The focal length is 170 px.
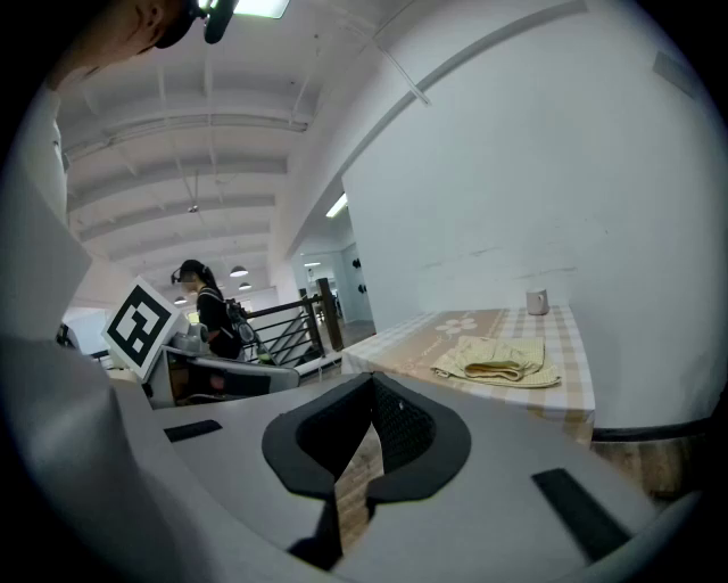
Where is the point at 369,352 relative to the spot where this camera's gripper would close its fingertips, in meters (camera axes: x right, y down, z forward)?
(-0.001, 0.191, 0.534)

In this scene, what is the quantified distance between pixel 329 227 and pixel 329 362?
4.008 meters

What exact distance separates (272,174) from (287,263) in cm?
238.1

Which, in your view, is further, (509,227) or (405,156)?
(405,156)

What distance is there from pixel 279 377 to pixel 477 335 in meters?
0.600

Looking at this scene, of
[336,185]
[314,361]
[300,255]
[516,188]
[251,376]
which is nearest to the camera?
[251,376]

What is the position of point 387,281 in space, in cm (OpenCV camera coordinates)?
(12.2, -5.7, 130.2)

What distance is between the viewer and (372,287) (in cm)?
146.5

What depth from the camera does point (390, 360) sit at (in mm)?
532

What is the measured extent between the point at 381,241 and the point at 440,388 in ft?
3.615

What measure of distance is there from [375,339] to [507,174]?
96.1 cm

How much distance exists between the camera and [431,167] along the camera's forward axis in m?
0.824

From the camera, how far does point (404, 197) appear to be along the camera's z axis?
1.024 m

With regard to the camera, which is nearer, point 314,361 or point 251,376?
point 251,376

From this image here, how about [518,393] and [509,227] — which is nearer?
[518,393]

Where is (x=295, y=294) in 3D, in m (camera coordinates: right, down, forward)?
(-2.068, 0.138, 4.436)

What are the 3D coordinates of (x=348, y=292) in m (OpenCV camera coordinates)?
(-0.735, 0.091, 5.537)

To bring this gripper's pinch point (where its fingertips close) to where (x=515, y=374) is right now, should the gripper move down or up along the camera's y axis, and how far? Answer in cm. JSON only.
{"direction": "down", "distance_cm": 11.0}

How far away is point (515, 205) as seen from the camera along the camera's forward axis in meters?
0.563

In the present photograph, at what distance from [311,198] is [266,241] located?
4134mm

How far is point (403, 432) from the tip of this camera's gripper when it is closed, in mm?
46

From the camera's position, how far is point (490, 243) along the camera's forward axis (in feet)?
2.268

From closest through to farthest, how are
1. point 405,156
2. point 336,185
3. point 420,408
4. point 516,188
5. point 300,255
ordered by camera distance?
point 420,408, point 516,188, point 405,156, point 336,185, point 300,255

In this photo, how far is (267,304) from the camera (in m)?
5.430

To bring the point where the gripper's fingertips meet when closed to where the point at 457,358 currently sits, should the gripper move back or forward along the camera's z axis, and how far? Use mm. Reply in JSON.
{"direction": "forward", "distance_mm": 259}

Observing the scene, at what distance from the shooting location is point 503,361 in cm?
27.3

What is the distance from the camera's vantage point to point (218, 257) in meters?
4.373
